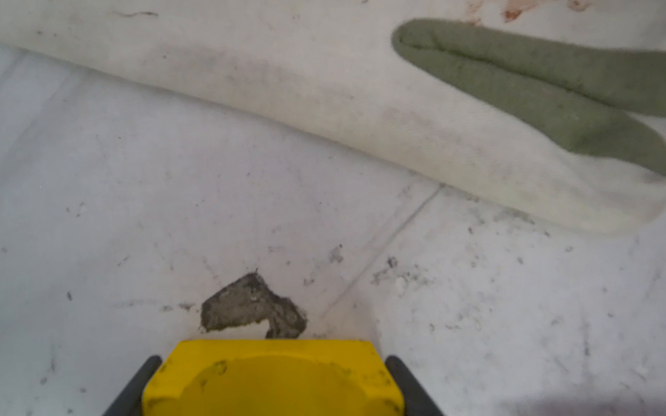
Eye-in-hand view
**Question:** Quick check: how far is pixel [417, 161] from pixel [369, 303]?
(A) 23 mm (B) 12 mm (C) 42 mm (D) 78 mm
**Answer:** C

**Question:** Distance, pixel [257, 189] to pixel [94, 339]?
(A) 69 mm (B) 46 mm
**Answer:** A

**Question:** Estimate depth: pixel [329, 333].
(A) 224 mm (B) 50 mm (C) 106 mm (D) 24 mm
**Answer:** C

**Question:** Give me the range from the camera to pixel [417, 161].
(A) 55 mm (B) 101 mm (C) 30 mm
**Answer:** B

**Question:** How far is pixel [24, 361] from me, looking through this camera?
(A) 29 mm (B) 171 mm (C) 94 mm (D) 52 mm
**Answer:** C

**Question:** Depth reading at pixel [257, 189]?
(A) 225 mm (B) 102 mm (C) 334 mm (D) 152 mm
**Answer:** B

